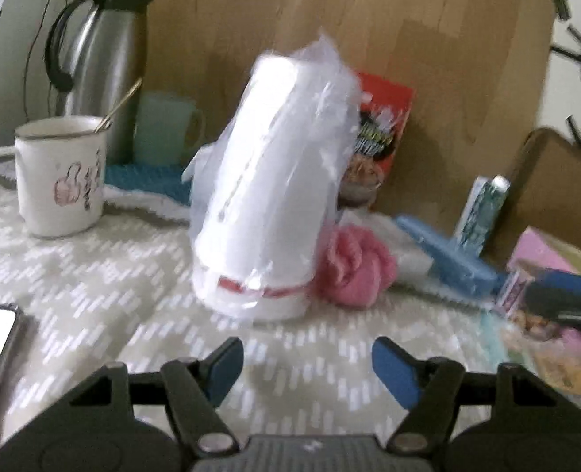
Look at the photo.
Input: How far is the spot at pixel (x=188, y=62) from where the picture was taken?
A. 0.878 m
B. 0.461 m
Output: B.
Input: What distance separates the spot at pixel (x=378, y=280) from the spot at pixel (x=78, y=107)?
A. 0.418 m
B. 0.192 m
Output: A.
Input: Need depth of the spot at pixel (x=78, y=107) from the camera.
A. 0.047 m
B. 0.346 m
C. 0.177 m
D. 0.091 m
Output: B.
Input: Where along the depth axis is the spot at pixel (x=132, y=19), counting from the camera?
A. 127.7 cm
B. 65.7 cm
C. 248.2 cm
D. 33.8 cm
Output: D.
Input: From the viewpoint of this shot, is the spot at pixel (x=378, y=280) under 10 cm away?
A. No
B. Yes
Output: A.
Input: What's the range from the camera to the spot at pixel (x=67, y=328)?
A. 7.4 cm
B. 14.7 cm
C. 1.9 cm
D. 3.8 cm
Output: B.
